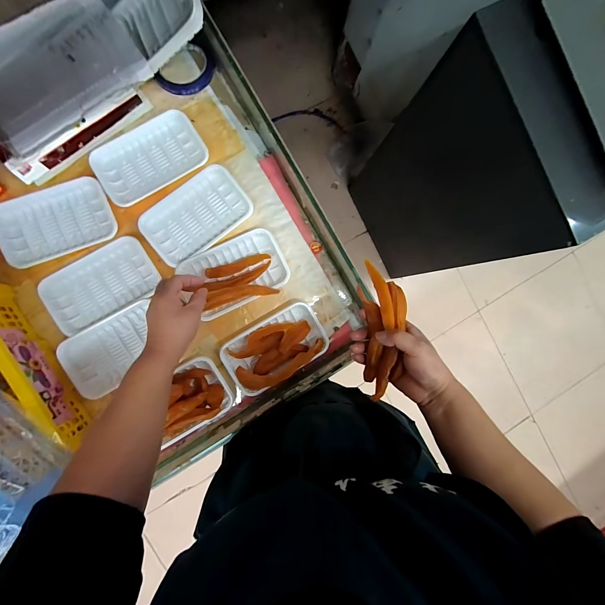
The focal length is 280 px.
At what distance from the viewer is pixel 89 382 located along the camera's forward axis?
48.8cm

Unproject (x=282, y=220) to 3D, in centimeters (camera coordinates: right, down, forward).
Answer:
(-3.6, -14.8, 51.3)

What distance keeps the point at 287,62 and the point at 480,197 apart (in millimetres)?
926

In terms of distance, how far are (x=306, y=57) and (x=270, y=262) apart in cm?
110.3

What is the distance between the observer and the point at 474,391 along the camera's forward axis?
57.06 inches

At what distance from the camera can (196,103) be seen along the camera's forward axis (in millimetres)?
495

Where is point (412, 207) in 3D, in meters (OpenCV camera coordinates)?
(0.388, -0.335, 0.999)

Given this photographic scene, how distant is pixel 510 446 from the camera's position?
11.48 inches

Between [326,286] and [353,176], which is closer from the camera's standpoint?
[326,286]

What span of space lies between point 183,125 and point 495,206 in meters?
0.73

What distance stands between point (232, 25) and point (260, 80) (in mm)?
202

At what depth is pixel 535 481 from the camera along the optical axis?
0.27 meters

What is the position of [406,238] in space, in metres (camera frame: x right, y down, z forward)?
(0.399, -0.246, 1.080)

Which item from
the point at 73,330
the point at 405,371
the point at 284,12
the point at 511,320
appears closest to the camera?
the point at 405,371

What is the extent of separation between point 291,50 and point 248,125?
2.986ft

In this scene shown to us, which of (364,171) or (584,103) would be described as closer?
(584,103)

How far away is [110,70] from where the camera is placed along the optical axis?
1.354 ft

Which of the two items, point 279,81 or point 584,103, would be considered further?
point 279,81

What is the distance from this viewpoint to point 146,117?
48.6 cm

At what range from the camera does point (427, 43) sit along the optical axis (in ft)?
2.56

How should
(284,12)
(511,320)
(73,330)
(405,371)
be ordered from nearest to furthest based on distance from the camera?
1. (405,371)
2. (73,330)
3. (284,12)
4. (511,320)

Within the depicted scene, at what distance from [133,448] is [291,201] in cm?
43.2

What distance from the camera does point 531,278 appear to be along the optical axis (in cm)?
134.0
